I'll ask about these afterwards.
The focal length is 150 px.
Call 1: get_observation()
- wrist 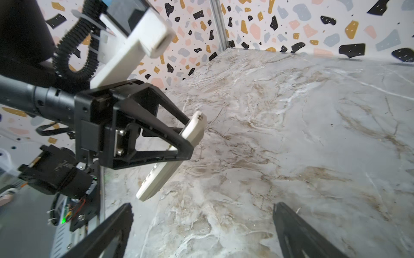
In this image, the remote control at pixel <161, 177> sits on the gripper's left.
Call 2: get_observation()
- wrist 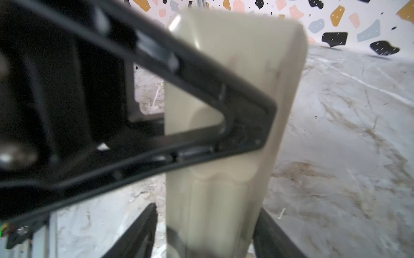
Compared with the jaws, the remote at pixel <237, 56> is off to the right.
